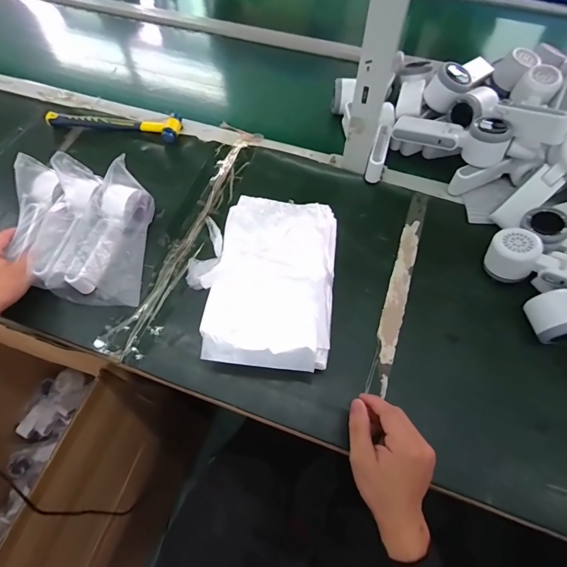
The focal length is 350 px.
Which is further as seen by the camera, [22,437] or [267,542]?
[22,437]

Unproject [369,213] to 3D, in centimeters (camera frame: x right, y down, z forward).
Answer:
(13.3, -10.9, 55.3)

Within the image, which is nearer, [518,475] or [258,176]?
[518,475]

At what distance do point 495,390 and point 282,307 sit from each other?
0.330m

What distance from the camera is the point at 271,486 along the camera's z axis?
0.549m

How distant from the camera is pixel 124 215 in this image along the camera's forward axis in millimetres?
493

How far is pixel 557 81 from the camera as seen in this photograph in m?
0.552

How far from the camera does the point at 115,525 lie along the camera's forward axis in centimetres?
64.1

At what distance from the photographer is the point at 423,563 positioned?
34.3 cm

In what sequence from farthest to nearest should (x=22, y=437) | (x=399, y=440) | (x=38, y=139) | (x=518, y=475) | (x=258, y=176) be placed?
(x=22, y=437) → (x=38, y=139) → (x=258, y=176) → (x=518, y=475) → (x=399, y=440)

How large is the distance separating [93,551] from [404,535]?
55.9 cm

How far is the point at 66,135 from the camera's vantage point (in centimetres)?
64.8

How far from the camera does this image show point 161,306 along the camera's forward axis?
1.568 feet

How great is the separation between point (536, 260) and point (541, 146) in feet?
0.668

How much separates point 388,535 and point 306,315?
0.760 ft

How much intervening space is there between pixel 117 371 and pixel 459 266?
54.2 centimetres

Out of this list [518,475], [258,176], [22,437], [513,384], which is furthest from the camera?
[22,437]

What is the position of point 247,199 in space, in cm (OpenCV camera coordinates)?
(-5.2, -12.2, 51.6)

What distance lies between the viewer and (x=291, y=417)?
42.2cm

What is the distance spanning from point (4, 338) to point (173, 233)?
360 millimetres

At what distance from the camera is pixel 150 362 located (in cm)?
44.7

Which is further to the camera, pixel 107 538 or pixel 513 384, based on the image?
pixel 107 538

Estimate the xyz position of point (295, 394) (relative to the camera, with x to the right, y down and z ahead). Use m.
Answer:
(0.015, 0.135, 0.431)
